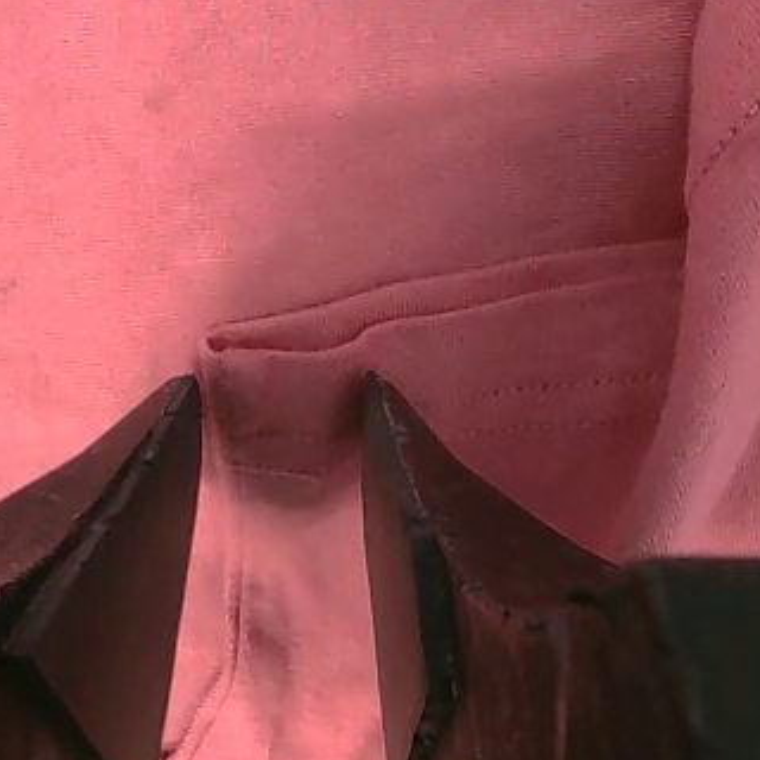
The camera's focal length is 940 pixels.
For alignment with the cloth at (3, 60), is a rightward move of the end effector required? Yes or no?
No

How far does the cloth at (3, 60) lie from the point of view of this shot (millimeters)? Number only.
137

